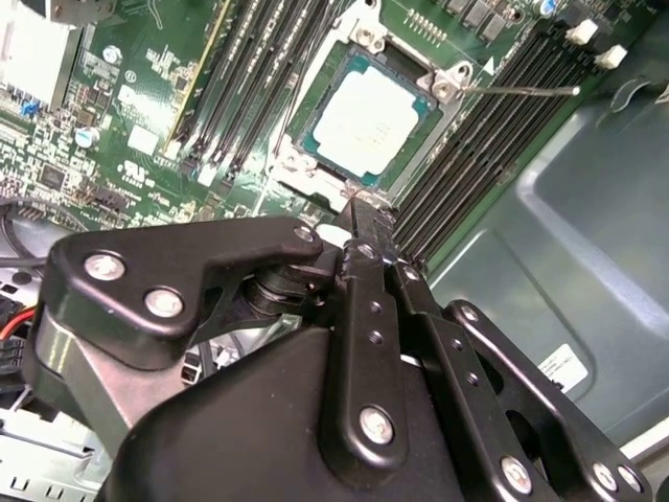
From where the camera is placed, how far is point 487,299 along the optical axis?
8.36 inches

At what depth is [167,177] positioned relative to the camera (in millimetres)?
228

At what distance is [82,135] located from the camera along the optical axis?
20.6 centimetres

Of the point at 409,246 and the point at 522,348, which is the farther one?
the point at 409,246

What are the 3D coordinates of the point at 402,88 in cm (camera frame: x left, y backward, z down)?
(-3.4, -20.1, -7.8)

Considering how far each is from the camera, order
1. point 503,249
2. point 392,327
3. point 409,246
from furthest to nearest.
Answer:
point 409,246 → point 503,249 → point 392,327

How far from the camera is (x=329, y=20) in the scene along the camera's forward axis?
0.19 m

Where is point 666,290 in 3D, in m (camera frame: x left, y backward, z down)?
(-0.114, -0.140, 0.014)

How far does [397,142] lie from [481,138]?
0.154 feet

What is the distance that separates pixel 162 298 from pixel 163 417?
0.02 m

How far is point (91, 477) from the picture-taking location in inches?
9.12

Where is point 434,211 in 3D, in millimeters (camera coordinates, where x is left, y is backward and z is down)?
(-59, -242, -22)

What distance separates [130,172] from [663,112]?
257 mm

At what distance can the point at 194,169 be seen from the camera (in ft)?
0.68

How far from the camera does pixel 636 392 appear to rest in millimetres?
131

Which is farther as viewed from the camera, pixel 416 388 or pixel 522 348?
pixel 522 348

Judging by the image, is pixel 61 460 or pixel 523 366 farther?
pixel 61 460

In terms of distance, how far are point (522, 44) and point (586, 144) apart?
60 millimetres

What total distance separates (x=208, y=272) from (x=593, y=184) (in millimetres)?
185

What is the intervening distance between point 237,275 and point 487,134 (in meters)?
0.18

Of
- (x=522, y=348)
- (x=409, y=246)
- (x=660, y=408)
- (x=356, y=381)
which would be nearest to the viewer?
(x=356, y=381)

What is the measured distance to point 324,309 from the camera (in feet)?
0.36

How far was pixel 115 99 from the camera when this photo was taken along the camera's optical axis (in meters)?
0.21
